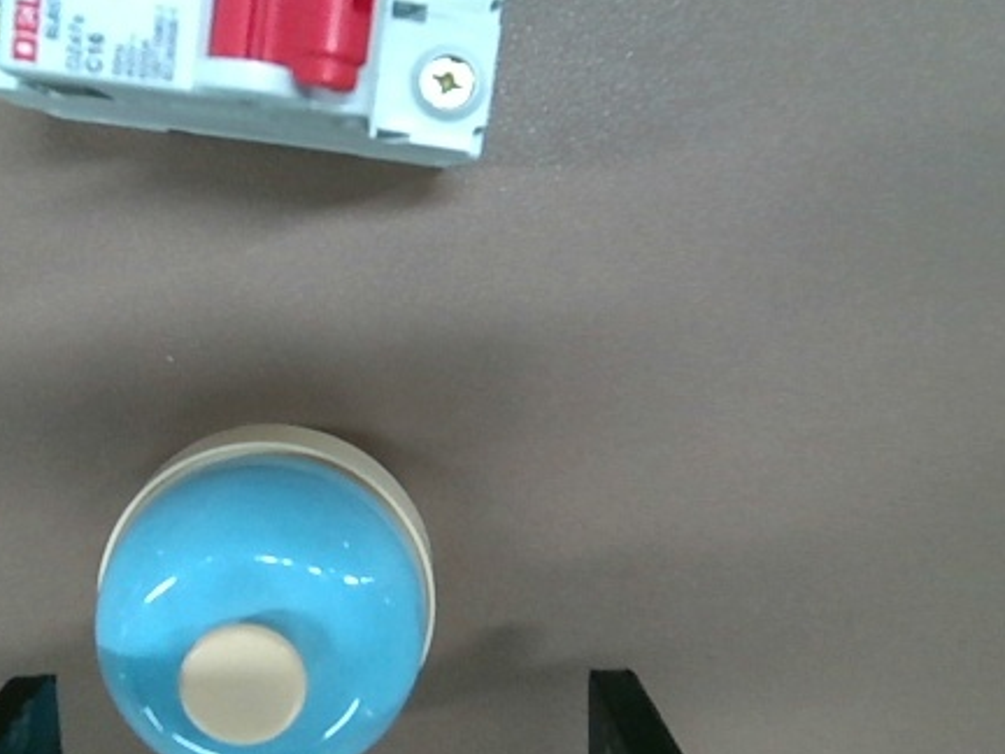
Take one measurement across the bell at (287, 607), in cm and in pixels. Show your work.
Actual size: about 5.8 cm
Edges: (98, 607), (433, 607)
Size in the image = 433 - 98 = 335 px
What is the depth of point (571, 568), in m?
0.180
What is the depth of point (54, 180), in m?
0.167
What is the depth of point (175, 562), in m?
0.147
